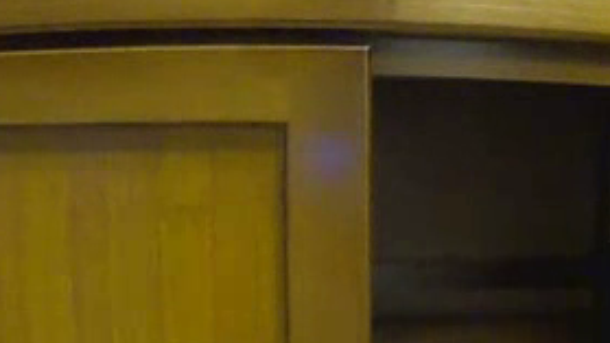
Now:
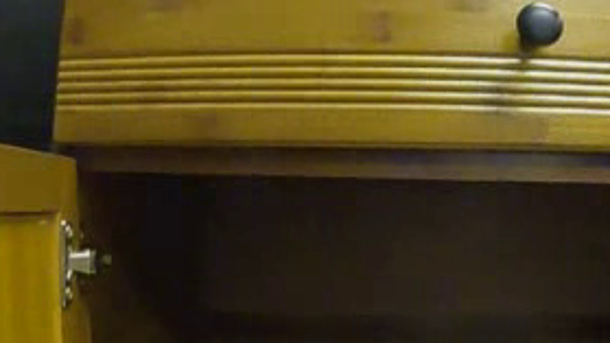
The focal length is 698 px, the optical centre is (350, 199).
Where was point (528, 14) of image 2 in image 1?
out of view
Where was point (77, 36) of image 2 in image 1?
out of view
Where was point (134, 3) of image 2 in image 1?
out of view
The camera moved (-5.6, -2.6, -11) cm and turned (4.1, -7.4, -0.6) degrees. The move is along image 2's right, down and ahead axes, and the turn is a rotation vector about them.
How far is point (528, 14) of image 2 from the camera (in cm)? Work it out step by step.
In image 1: out of view, so can't triangulate
Estimated depth ≈ 37.8 cm
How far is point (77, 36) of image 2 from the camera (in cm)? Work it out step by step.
In image 1: out of view, so can't triangulate
Estimated depth ≈ 40.0 cm
